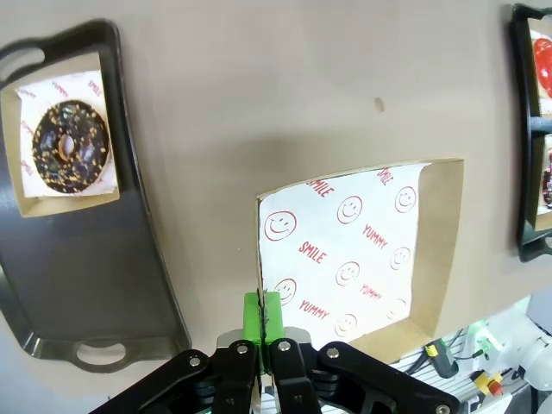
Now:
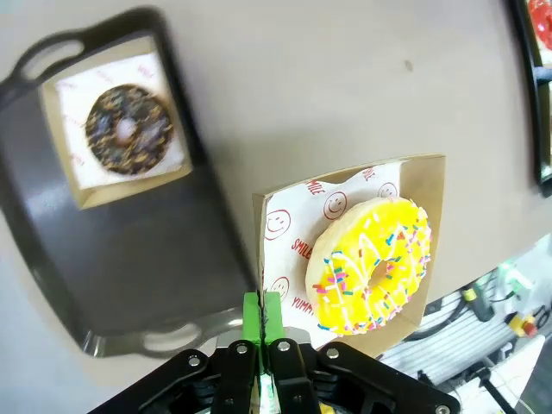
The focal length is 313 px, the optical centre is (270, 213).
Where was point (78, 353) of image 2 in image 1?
[18, 349]
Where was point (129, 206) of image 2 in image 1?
[69, 220]
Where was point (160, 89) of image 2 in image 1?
[105, 108]
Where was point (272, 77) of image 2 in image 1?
[221, 105]
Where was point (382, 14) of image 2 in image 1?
[356, 45]
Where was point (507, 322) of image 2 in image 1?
[473, 378]
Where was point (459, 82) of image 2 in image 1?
[438, 128]
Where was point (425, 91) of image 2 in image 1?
[396, 136]
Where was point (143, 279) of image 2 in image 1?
[78, 293]
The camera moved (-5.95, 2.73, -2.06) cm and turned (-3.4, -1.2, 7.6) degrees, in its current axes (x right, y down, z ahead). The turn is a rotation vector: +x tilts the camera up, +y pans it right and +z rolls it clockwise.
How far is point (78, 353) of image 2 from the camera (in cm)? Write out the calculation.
In image 1: (18, 349)
Lens distortion: too large to triangulate
Depth ≈ 39.3 cm
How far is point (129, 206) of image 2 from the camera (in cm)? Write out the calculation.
In image 1: (69, 220)
Lens distortion: too large to triangulate
Depth ≈ 33.1 cm
